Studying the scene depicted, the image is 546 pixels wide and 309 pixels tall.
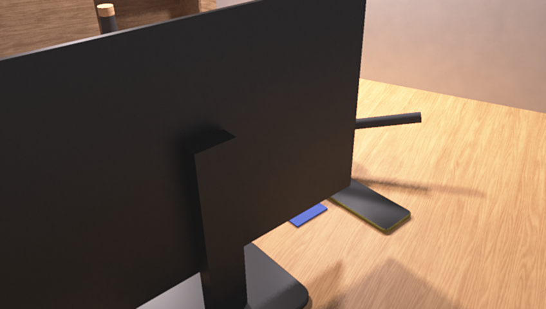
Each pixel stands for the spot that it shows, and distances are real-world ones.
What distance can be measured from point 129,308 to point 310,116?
0.330 meters

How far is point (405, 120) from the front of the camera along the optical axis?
0.904m

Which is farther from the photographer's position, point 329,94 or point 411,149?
point 411,149

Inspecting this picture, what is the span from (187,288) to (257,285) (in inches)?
4.05

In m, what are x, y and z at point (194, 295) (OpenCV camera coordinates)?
(-0.113, 0.203, 0.681)

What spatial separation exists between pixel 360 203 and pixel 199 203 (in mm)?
408

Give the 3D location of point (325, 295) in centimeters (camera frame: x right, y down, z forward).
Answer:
(7.7, 20.6, 68.8)

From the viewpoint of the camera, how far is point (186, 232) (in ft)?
1.871

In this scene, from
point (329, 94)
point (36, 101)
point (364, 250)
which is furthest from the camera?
point (364, 250)

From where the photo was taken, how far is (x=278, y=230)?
810 millimetres

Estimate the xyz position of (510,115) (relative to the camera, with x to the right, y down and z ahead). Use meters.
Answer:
(0.578, -0.095, 1.151)

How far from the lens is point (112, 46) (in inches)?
16.47

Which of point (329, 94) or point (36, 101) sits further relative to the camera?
point (329, 94)

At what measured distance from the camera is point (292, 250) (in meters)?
0.768

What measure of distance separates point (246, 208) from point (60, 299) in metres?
0.243

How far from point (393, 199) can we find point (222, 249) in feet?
1.351

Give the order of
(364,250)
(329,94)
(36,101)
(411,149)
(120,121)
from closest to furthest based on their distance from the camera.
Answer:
(36,101)
(120,121)
(329,94)
(364,250)
(411,149)

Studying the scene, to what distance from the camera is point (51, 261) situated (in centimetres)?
46.6

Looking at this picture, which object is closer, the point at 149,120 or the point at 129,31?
the point at 129,31

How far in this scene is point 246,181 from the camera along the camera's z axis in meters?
0.604

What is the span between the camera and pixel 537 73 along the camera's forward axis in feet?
3.683

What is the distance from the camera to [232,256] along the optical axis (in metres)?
0.604

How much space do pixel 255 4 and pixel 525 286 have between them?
0.562 meters
